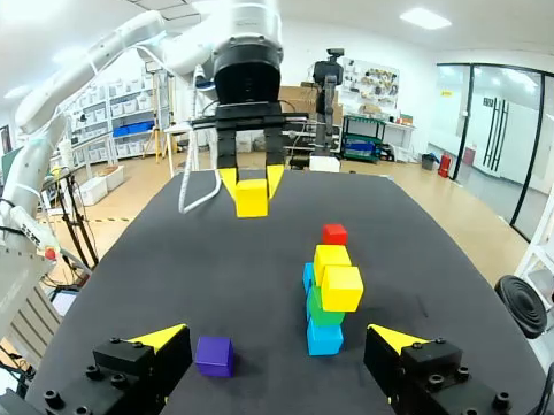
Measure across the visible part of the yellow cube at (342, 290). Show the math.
True size ~ 3.8 cm
Edges: (341, 310), (344, 267)
Size in pixels = sqrt((344 - 341)**2 + (310 - 267)**2) = 43 px
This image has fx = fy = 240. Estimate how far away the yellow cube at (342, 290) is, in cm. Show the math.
Depth = focal length * true size / size in pixels = 240 * 3.8 / 43 = 21.2 cm
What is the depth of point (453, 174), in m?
3.571
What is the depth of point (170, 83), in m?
3.256
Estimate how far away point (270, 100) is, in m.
0.239
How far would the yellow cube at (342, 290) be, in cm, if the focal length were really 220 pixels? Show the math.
Depth = focal length * true size / size in pixels = 220 * 3.8 / 43 = 19.4 cm
